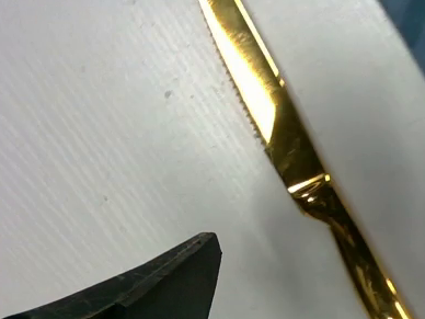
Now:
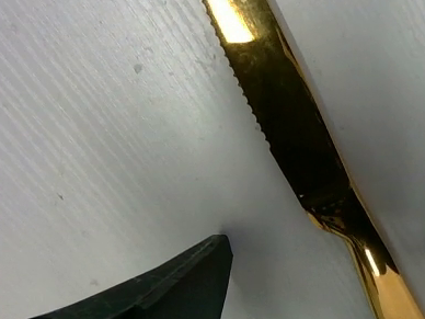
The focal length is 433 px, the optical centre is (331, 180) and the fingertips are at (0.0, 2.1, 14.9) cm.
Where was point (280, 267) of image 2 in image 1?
[277, 254]
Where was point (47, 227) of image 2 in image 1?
[93, 224]
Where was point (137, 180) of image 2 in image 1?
[163, 182]
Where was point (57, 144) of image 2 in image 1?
[106, 155]
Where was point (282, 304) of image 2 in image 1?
[279, 290]
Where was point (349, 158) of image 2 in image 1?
[327, 155]
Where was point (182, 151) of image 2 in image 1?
[198, 157]
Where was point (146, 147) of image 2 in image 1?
[171, 155]
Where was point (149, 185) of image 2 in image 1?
[172, 186]
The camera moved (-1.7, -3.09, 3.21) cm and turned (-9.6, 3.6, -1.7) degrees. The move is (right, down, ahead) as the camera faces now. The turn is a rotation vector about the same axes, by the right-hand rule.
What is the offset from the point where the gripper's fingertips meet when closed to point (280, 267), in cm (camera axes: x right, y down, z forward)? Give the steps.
Same point in image 1: (277, 254)
Lens distortion: small
Without the rotation = (277, 254) rotated by (9.6, -3.6, 1.7) degrees = (249, 179)
Disparity in y = 179 − 267 = -88 px
Pixels from centre = 179 − 180 = -1 px
Depth = (focal length × move down − pixels from centre × move ahead) ÷ disparity = (433 × (-3.09) − (-1) × 3.21) ÷ (-88) = (-1337.97 − (-3.21)) ÷ (-88) = -1334.76 ÷ (-88) = 15.2 cm
Right of the camera = (x − centre x) × depth ÷ focal length = (280 − 331) × 15.2 ÷ 433 = -1.8 cm
Down from the camera = (y − centre y) × depth ÷ focal length = (267 − 180) × 15.2 ÷ 433 = 3.1 cm
Offset = (right, down, depth) − fingertips = (-1.8, 3.1, 15.2) − (0.0, 2.1, 14.9) = (-1.8, 1.0, 0.3) cm
Is that point where the fingertips would close? yes
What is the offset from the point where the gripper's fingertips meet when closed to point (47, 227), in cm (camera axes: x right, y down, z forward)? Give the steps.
Same point in image 1: (93, 224)
Lens distortion: small
Without the rotation = (93, 224) rotated by (9.6, -3.6, 1.7) degrees = (56, 144)
Disparity in y = 144 − 227 = -83 px
Pixels from centre = 144 − 180 = -36 px
Depth = (focal length × move down − pixels from centre × move ahead) ÷ disparity = (433 × (-3.09) − (-36) × 3.21) ÷ (-83) = (-1337.97 − (-115.56)) ÷ (-83) = -1222.41 ÷ (-83) = 14.7 cm
Right of the camera ≈ -9.8 cm
Down from the camera ≈ 1.6 cm
Offset = (right, down, depth) − fingertips = (-9.8, 1.6, 14.7) − (0.0, 2.1, 14.9) = (-9.8, -0.5, -0.2) cm
Is that point where the fingertips would close? no
